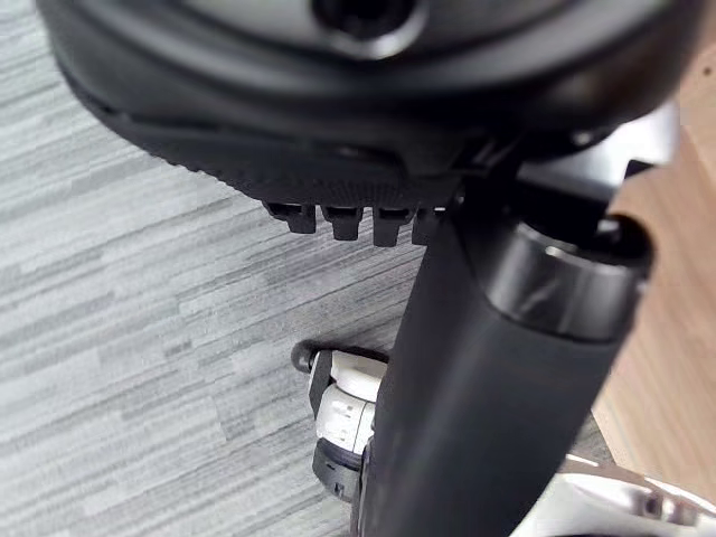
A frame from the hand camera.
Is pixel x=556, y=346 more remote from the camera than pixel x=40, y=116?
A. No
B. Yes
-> A
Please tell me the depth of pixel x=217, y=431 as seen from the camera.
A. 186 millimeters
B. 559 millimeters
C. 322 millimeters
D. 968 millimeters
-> B
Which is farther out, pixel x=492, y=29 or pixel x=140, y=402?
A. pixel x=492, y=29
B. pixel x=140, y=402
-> B
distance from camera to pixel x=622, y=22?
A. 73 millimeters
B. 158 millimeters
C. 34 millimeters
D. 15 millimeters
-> C
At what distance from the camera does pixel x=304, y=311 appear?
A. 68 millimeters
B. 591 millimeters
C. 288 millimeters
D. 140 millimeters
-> B
